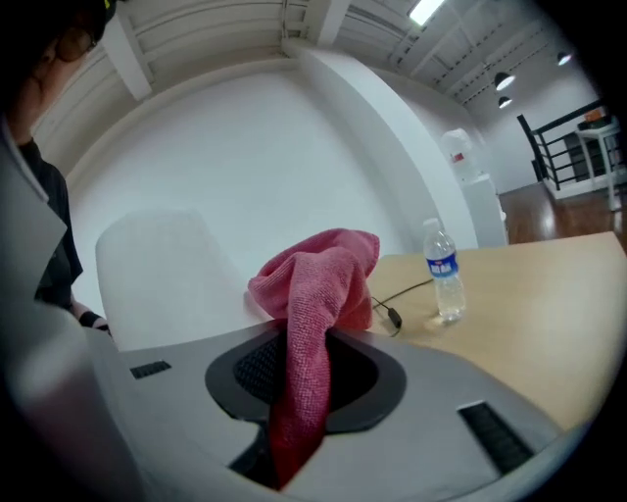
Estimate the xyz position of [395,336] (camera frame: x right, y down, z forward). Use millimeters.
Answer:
(218, 223, 307)

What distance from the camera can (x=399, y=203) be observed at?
0.908 metres

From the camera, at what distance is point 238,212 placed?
69.8 cm

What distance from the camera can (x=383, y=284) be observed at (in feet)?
1.859

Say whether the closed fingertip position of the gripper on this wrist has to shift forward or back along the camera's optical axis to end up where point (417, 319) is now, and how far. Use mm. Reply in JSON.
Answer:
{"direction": "forward", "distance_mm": 207}

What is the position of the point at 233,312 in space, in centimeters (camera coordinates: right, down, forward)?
(-37.0, 31.6, 64.9)

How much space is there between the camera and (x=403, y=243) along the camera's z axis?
0.932 meters

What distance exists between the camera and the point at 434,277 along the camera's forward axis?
0.253 m

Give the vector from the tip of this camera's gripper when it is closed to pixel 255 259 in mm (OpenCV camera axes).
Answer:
(-258, 1, 597)

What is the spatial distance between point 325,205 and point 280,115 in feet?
2.375

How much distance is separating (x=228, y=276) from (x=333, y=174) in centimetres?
82.0

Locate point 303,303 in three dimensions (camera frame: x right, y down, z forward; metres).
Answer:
(-0.003, 0.034, 0.087)

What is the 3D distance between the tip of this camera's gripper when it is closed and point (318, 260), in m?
0.047

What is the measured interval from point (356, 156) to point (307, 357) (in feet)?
3.687

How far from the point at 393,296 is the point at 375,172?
0.863 m

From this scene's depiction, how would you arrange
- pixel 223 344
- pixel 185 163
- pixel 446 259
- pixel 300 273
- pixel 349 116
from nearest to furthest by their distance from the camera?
pixel 223 344 < pixel 300 273 < pixel 446 259 < pixel 185 163 < pixel 349 116

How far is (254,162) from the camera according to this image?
0.732 meters

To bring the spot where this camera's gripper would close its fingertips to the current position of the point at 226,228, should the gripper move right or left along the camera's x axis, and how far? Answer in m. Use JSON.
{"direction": "left", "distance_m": 0.403}

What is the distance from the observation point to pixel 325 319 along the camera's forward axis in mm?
84

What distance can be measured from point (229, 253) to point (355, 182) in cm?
83.8

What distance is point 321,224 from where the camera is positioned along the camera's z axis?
0.797 metres

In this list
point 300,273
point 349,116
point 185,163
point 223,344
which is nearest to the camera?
point 223,344

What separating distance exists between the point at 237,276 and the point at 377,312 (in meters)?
0.622

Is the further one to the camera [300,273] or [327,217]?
[327,217]

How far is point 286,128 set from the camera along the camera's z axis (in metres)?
0.794

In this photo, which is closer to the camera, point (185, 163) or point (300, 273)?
point (300, 273)

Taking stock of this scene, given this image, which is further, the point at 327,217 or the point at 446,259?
the point at 327,217
